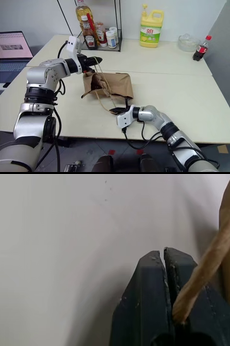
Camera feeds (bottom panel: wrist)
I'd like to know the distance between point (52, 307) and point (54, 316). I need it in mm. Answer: about 3mm
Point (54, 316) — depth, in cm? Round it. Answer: about 8cm
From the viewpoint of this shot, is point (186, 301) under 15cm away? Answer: yes
